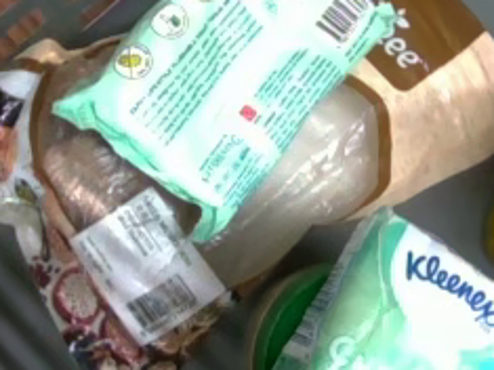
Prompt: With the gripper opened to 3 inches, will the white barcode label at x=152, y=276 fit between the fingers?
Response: Yes

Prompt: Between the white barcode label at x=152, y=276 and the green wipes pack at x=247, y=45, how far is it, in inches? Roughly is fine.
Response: 4 inches

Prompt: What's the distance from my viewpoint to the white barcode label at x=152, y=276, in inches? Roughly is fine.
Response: 10 inches

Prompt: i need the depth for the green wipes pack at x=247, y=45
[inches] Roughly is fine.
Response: 10 inches

